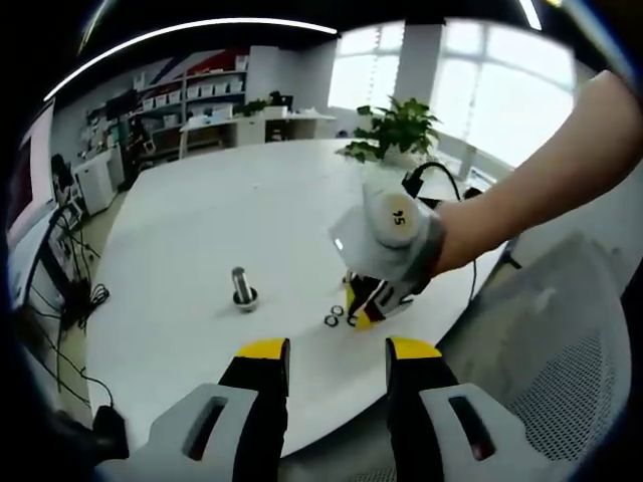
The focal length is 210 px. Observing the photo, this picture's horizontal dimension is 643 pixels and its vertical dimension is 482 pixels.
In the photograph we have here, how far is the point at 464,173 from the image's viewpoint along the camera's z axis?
1.00m

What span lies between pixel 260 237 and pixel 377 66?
143.54 inches

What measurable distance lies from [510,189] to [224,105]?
535.8cm

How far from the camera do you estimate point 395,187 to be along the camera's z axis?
13.0 cm

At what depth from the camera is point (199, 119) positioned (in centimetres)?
215.3

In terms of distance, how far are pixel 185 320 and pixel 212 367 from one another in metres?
0.09

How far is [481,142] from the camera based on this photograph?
5.908 feet

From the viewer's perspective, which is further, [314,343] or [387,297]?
[314,343]

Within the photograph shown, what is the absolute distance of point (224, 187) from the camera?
583mm

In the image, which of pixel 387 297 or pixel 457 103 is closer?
pixel 387 297

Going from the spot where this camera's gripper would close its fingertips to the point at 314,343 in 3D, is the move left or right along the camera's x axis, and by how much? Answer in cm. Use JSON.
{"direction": "left", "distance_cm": 2.2}

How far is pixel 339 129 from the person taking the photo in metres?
3.62

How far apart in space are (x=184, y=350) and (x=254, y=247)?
0.757 feet

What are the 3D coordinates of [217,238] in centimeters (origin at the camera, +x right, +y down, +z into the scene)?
(-23.9, -1.3, 39.1)

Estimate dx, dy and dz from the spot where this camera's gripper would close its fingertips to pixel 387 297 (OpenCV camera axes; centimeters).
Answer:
(5.9, 0.6, 9.2)

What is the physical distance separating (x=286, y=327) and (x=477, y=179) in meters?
1.51

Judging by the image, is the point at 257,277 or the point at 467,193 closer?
the point at 257,277

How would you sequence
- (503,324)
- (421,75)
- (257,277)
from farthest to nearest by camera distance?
(421,75), (503,324), (257,277)

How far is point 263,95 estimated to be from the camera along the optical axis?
390.3cm

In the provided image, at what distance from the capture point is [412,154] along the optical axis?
3.296 feet

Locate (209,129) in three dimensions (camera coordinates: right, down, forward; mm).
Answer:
(-2676, -2486, 3499)

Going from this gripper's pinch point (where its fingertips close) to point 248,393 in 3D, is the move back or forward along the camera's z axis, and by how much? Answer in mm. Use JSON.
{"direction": "back", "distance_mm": 68}

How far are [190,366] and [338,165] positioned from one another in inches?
32.84

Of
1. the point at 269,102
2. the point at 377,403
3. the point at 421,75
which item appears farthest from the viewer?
the point at 269,102

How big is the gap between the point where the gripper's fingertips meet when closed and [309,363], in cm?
14.6

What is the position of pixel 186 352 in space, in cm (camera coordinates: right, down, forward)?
(-19.6, 14.3, 20.4)

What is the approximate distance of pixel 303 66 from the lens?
3.76 metres
